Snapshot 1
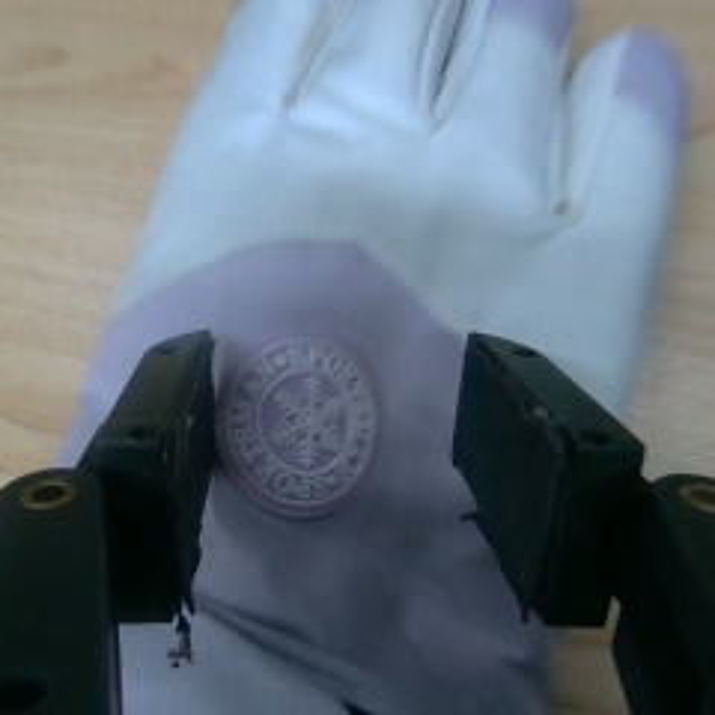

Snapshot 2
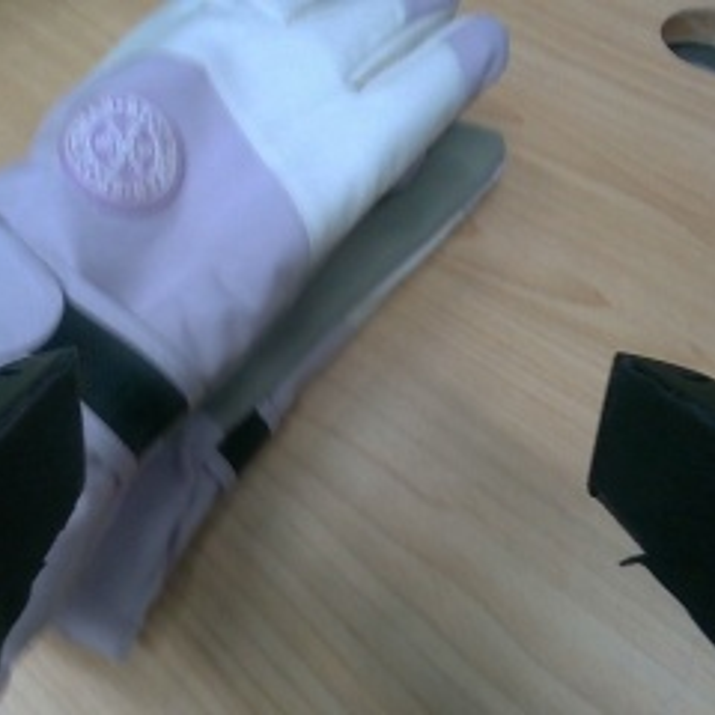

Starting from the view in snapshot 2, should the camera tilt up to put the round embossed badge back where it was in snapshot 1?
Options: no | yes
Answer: yes
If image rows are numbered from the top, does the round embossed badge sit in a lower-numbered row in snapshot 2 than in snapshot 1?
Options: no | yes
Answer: yes
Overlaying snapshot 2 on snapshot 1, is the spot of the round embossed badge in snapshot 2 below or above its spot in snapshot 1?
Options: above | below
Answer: above
